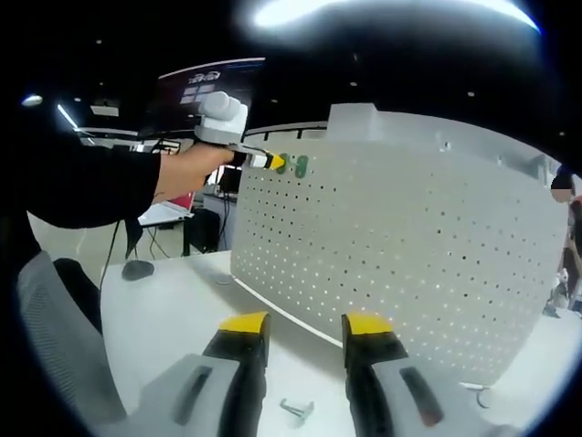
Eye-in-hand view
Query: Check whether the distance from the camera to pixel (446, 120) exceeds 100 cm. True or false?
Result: true
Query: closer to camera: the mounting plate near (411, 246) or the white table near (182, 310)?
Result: The mounting plate, by the look of it.
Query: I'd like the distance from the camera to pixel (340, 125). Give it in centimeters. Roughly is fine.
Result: Depth: 284 cm.
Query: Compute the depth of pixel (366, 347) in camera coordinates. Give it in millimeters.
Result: Roughly 68 mm.
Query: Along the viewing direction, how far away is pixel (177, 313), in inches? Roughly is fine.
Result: Roughly 12 in from the viewpoint.
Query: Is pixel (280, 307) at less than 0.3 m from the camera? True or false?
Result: false
